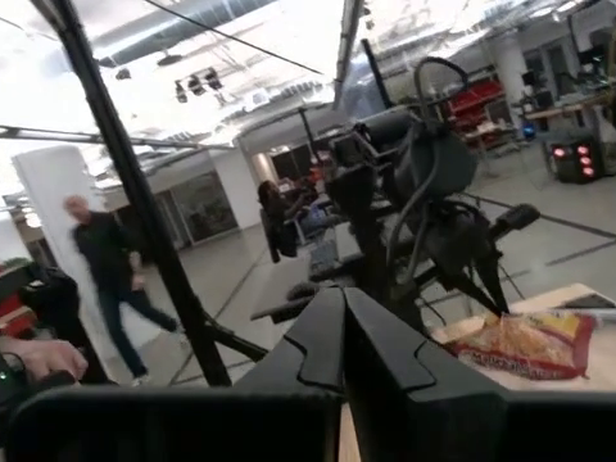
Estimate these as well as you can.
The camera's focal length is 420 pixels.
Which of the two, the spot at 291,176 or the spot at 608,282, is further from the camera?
The spot at 291,176.
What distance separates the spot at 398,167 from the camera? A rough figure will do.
44 centimeters.
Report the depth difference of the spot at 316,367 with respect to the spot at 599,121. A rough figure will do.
-473 centimeters.
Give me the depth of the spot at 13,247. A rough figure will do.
476 centimeters.
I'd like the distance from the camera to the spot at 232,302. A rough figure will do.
445 centimeters.
